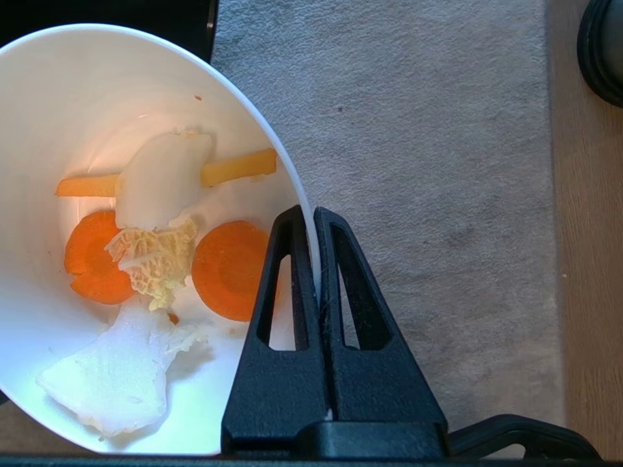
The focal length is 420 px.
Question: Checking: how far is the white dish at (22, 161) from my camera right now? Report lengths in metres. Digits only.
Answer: 0.133

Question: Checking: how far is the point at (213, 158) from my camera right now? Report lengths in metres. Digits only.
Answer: 0.141

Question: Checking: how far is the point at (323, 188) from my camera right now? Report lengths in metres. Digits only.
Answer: 0.745

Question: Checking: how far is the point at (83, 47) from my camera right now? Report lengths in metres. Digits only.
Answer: 0.107

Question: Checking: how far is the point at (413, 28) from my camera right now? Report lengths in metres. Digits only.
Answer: 0.686

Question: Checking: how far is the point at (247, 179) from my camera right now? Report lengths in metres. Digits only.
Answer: 0.143

